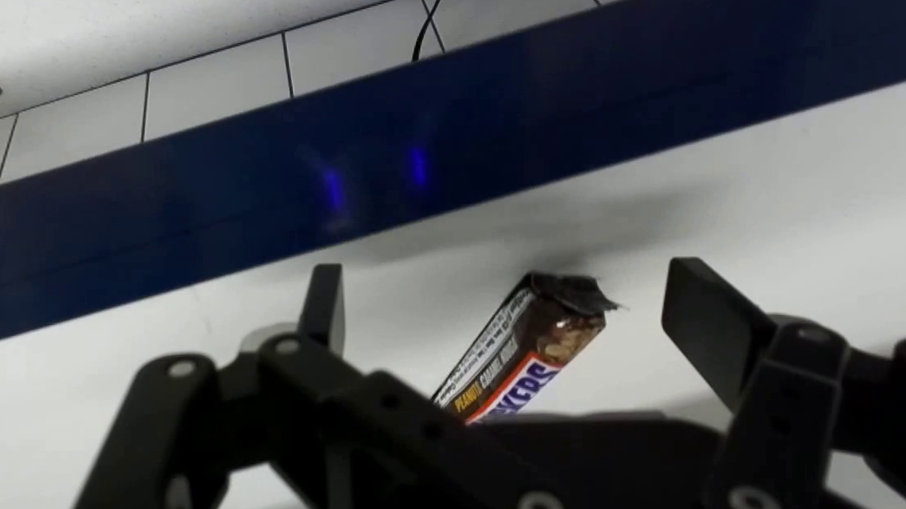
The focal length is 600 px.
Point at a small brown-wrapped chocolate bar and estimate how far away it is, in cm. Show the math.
Location: (547, 320)
Edge pixels: (492, 318), (552, 378)
Span in pixels = sqrt((552 - 492)**2 + (378 - 318)**2) = 85 px
Real span ~ 3.2 cm
Distance from the camera = focal length * real span / span in pixels = 600 * 3.2 / 85 = 22.6 cm
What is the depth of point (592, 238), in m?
0.204
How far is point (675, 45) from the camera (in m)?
0.204
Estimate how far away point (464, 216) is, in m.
0.183
